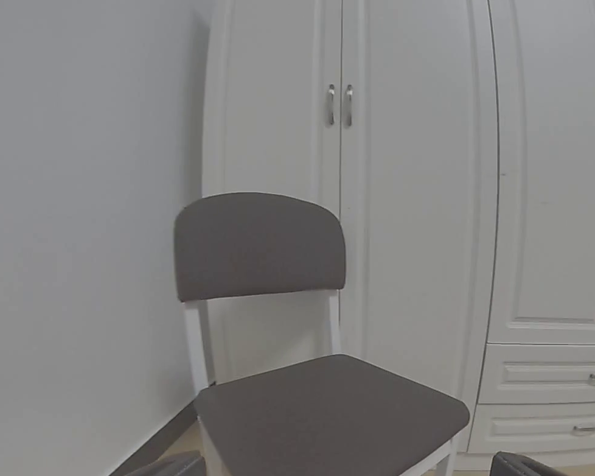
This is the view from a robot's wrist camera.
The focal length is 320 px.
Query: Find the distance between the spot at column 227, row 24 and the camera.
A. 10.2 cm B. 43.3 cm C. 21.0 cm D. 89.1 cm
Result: D. 89.1 cm
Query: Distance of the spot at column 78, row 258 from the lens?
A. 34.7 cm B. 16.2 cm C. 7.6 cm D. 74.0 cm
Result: D. 74.0 cm
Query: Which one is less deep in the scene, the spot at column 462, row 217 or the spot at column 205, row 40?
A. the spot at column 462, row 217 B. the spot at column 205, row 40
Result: A. the spot at column 462, row 217
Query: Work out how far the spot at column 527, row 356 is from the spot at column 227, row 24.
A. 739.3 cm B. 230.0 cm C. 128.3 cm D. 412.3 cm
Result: C. 128.3 cm
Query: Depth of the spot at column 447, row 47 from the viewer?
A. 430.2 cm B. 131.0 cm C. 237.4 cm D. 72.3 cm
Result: D. 72.3 cm
